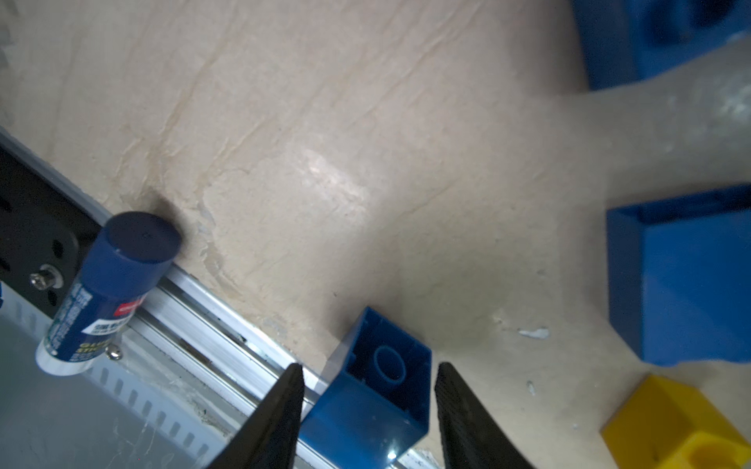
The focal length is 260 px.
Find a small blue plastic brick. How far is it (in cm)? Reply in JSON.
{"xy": [679, 243], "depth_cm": 6.2}
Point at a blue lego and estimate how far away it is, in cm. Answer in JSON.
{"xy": [640, 36], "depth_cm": 4.9}
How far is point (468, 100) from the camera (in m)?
0.07
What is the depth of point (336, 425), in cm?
8.2
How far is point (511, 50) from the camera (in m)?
0.07
